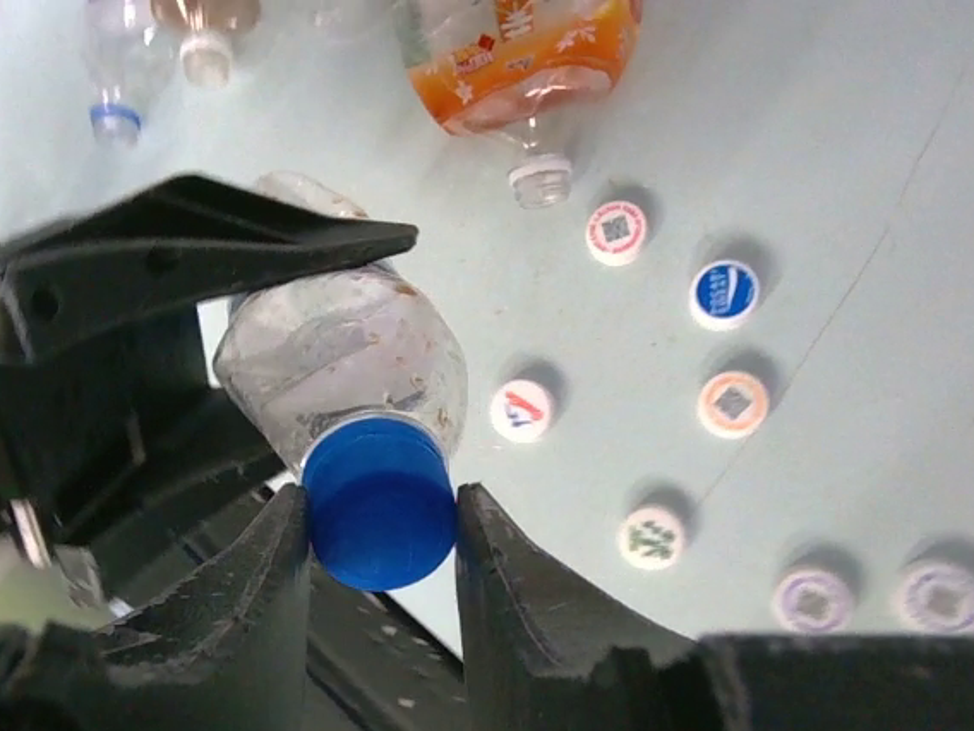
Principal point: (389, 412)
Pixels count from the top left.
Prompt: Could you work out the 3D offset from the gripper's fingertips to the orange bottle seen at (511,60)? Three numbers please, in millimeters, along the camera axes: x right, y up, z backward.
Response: [61, 189, -209]

